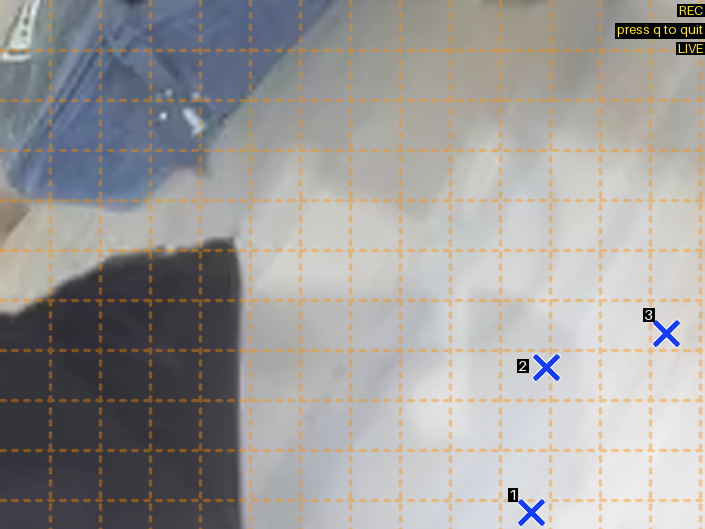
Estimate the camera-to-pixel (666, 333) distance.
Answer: 47.0 centimetres
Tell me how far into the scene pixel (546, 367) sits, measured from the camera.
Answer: 46.1 centimetres
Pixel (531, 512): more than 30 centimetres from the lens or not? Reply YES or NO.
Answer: YES
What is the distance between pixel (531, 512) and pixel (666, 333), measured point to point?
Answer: 9.1 centimetres
